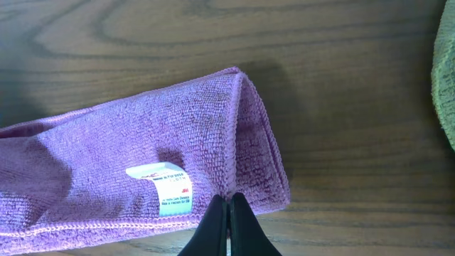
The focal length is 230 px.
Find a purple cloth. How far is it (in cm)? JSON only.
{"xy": [193, 124], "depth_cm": 12.3}
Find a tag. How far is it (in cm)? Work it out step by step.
Position in the image: (169, 178)
Endpoints: (156, 163), (165, 215)
Size in pixels = √((165 − 156)² + (215 − 163)²) = 53 px
Real size ≈ 3.2 cm
Distance = focal length × real size / size in pixels = 230 × 3.2 / 53 = 13.9 cm
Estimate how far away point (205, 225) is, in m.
0.07
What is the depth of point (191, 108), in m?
0.13
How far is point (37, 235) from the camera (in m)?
0.16
